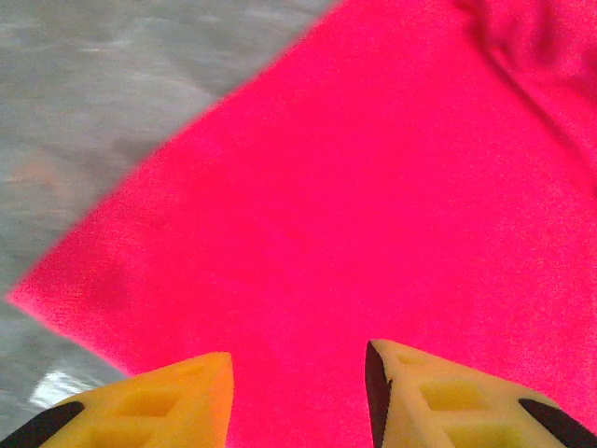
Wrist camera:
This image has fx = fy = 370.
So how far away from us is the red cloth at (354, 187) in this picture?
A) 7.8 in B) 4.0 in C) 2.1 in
A
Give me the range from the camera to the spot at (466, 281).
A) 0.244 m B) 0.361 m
A
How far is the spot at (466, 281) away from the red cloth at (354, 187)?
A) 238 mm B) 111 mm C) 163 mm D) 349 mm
B
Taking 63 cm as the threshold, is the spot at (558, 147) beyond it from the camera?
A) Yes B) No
B
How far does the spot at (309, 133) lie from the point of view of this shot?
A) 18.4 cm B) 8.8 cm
A
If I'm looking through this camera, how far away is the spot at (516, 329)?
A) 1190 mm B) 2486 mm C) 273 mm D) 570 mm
C
